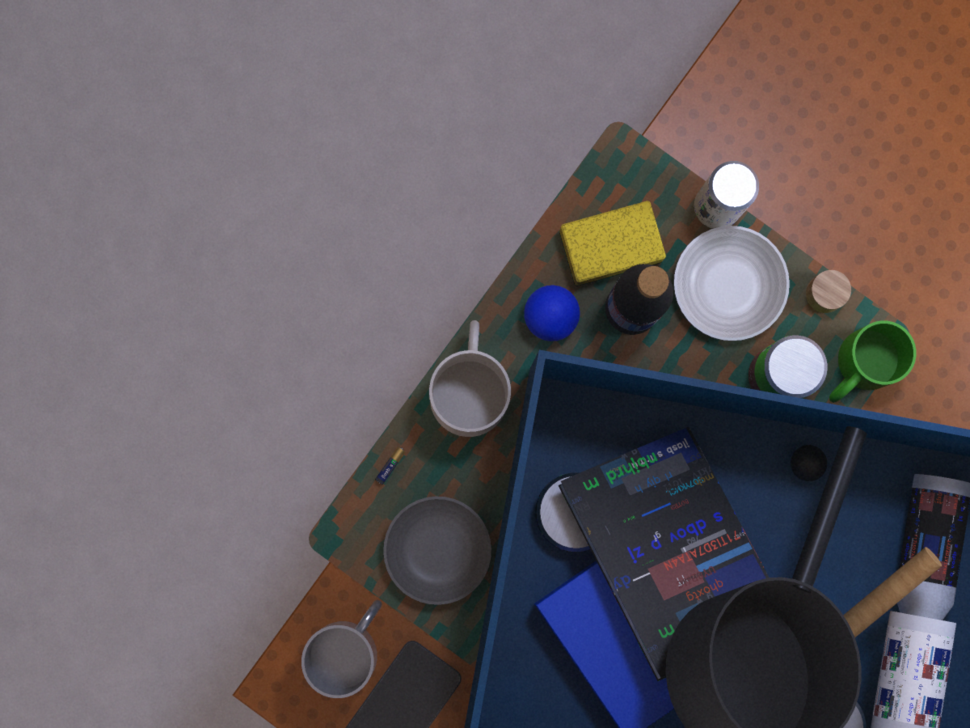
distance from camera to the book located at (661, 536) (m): 2.15
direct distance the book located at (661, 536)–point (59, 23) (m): 1.51
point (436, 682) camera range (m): 2.22
